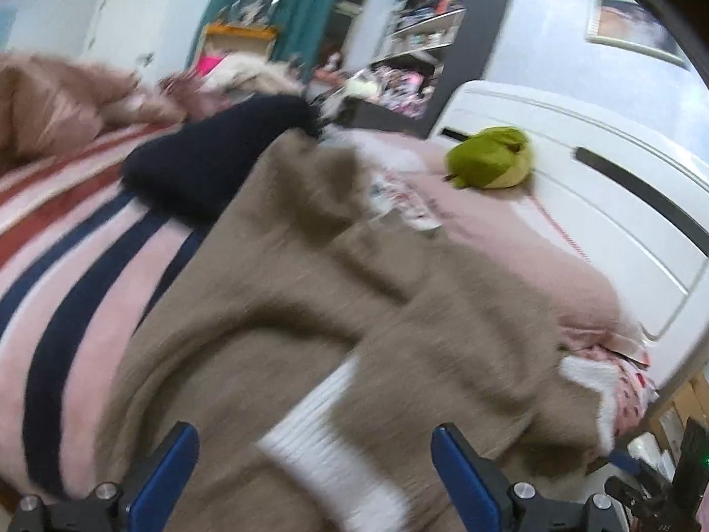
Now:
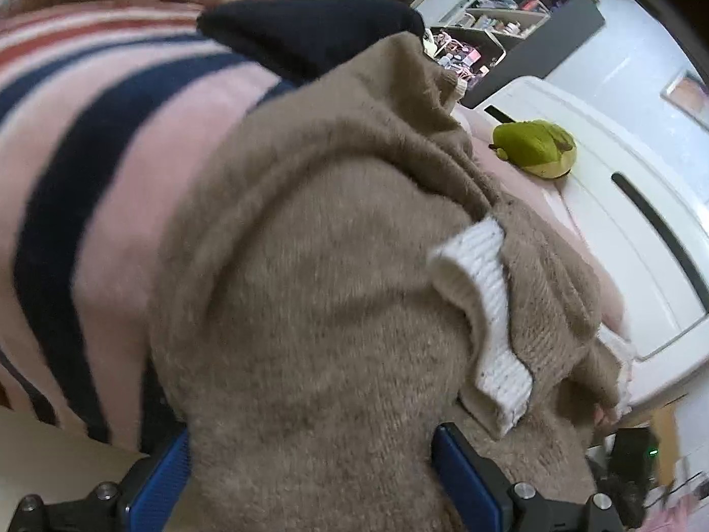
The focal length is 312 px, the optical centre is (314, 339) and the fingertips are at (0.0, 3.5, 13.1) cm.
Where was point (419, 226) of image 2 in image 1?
[278, 392]
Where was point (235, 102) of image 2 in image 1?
[123, 328]
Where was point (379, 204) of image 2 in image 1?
[229, 395]
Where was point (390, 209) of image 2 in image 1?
[242, 394]
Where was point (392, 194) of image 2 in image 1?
[247, 375]
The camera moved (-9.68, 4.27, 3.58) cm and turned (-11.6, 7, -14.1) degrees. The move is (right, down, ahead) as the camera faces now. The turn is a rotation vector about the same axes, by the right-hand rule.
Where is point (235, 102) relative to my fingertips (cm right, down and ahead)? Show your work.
Match in image 1: (123, 328)
Lens distortion: too large to triangulate
Depth by eye ≈ 11.7 cm
Right of the camera ≈ -3.9 cm
Down from the camera ≈ -11.6 cm
From the fingertips = (right, down, depth) - fingertips = (-3.9, -11.6, 11.7) - (0.0, 3.5, 13.1) = (-3.9, -15.1, -1.4) cm
Between the fingers? no
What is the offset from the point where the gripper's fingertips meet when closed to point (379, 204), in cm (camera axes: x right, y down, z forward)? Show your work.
Match in image 1: (229, 395)
Lens distortion: small
Corrected for the turn = (229, 395) rotated by (11.6, -7, 14.1) degrees = (184, 305)
Disparity in x = 184 - 379 = -195 px
Pixels from centre = 184 - 314 = -130 px
Depth = (focal length × move right - pixels from centre × move ahead) / disparity = (312 × (-9.68) - (-130) × 3.58) / (-195) = (-3020.16 - (-465.4)) / (-195) = -2554.76 / (-195) = 13.1 cm
Right of the camera ≈ 3.0 cm
Down from the camera ≈ -6.2 cm
From the fingertips = (right, down, depth) - fingertips = (3.0, -6.2, 13.1) - (0.0, 3.5, 13.1) = (3.0, -9.7, 0.0) cm
Between the fingers? no
